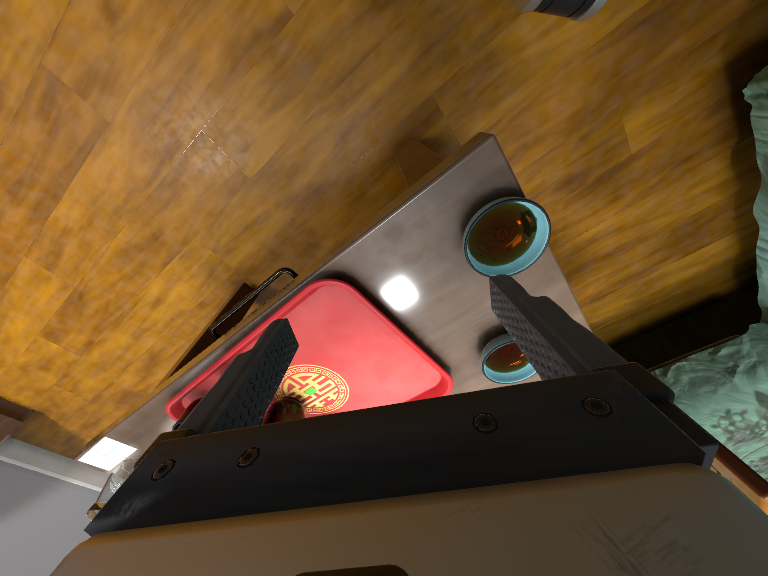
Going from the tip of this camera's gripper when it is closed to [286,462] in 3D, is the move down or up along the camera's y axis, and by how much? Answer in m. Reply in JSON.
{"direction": "down", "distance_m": 0.022}

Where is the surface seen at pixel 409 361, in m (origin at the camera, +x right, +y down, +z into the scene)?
(0.037, 0.106, 0.395)

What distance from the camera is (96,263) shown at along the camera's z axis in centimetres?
98.3

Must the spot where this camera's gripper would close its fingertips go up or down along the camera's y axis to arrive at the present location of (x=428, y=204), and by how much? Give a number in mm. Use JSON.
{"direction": "up", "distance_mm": 99}

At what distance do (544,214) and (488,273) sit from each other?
0.242 feet

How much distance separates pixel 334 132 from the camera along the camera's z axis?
0.776 meters

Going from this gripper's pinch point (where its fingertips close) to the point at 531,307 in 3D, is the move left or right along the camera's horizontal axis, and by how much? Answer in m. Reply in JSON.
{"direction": "right", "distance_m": 0.055}

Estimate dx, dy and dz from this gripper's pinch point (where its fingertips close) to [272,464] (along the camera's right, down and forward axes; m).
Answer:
(-0.025, 0.022, -0.096)

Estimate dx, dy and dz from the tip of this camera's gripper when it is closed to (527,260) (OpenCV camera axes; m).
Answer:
(0.146, -0.043, 0.132)

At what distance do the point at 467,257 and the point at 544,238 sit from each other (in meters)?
0.076

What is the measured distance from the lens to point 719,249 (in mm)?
994

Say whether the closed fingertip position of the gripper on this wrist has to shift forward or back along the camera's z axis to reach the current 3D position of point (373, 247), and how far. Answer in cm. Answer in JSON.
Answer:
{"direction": "forward", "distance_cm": 15.0}

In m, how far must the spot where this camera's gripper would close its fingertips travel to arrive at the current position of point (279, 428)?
0.093

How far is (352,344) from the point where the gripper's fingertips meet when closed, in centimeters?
23.6

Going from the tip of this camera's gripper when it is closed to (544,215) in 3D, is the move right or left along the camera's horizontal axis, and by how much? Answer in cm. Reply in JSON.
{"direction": "right", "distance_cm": 14.6}

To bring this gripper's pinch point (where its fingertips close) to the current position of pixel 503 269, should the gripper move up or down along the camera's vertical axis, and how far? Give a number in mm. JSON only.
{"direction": "up", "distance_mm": 34}

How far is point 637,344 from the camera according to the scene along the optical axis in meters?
1.155

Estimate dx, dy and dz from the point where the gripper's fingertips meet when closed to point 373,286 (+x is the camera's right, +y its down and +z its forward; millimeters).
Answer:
(-15, -16, 177)

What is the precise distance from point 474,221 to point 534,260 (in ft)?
0.261

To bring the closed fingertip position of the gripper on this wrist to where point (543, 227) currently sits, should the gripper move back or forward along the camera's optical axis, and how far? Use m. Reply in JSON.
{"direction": "forward", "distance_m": 0.114}
